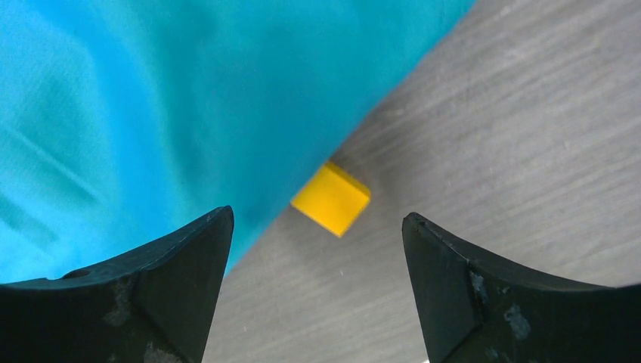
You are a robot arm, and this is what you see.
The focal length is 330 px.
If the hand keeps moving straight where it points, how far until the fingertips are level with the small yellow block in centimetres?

1 cm.

